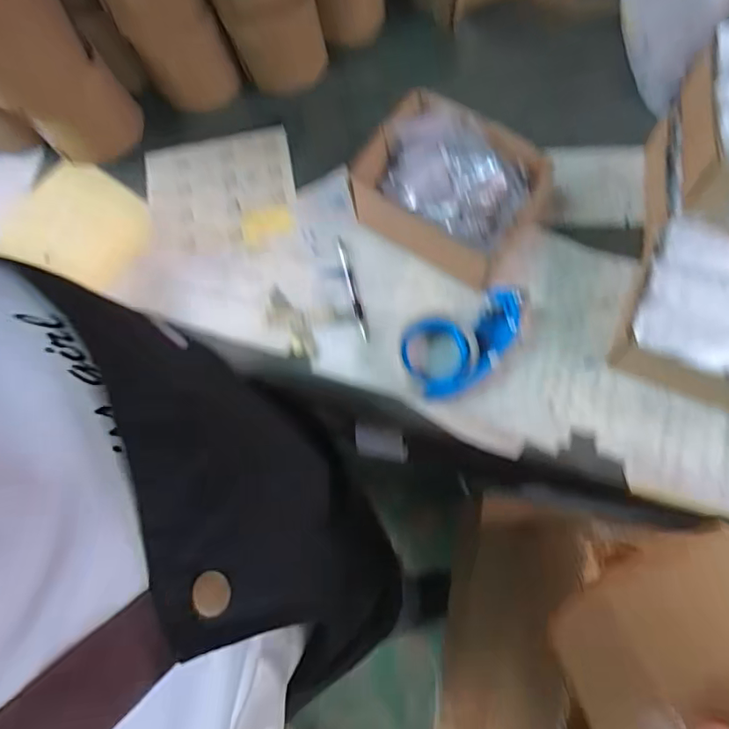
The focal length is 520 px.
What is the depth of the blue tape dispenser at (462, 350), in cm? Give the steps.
Edge pixels: (400, 358), (525, 305)
Actual size parallel to the image plane: about 14.5 cm
Size in the image = sqrt((525 - 400)^2 + (358 - 305)^2) = 136 px
Depth = focal length * actual size / size in the image = 520 * 14.5 / 136 = 55.4 cm
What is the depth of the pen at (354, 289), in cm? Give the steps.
Edge pixels: (338, 238), (366, 341)
Actual size parallel to the image plane: about 12.8 cm
Size in the image = sqrt((366 - 338)^2 + (341 - 238)^2) = 107 px
Depth = focal length * actual size / size in the image = 520 * 12.8 / 107 = 62.2 cm
